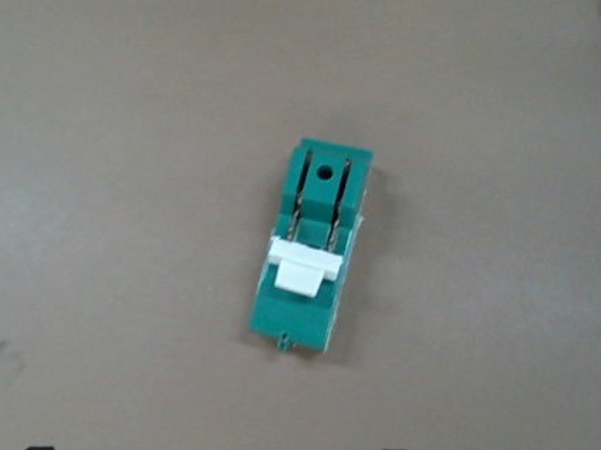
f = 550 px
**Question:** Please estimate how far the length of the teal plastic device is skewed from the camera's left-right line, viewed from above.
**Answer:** about 75°

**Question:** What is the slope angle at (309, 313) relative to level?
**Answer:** about 2°

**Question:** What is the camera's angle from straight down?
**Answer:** about 18°

